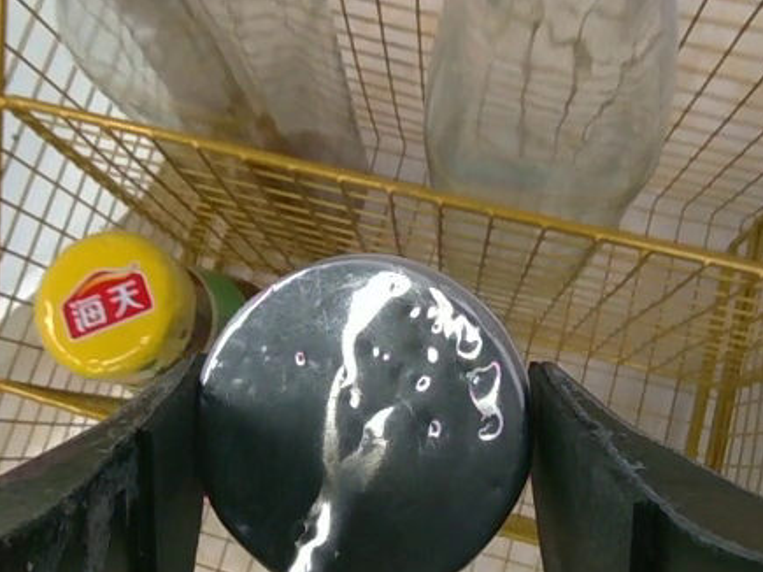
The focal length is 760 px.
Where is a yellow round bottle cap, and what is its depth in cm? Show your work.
Location: (116, 297)
Endpoints: (35, 306), (193, 306)
Span in pixels = 193 − 35 = 158 px
Actual span ≈ 3.3 cm
Depth = focal length × actual span / span in pixels = 760 × 3.3 / 158 = 15.9 cm
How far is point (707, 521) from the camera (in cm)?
7.4
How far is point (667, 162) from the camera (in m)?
0.39
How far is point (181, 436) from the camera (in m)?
0.12
